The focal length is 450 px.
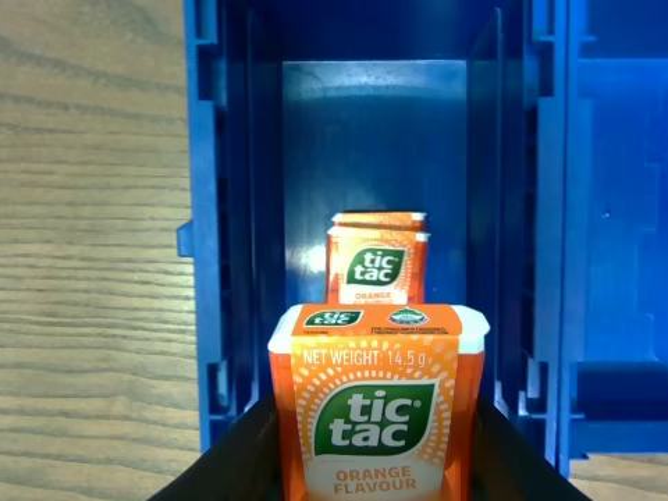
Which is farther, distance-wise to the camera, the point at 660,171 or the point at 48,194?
the point at 48,194

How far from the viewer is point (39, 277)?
0.22m

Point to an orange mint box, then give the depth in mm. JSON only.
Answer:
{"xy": [376, 404], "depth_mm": 76}

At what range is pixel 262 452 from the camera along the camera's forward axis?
8.0 cm

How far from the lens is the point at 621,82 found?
0.593ft

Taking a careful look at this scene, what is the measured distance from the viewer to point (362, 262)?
0.16 metres

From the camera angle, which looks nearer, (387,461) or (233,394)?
(387,461)

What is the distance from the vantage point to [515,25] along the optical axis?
0.13 meters

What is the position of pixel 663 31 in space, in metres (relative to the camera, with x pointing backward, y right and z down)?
(-0.154, 0.119, -0.080)

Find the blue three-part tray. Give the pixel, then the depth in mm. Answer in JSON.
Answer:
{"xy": [543, 209], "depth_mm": 112}

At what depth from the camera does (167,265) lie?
0.688 feet

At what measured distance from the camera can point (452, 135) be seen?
190 millimetres

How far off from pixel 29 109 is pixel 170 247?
8.8 centimetres

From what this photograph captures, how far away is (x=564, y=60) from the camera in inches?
4.31

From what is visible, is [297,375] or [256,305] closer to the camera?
[297,375]

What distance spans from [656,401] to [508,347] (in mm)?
87

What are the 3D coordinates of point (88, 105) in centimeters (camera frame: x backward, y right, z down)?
(-20.8, -10.9, -6.5)

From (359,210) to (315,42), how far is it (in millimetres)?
69

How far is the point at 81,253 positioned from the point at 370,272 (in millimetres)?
139
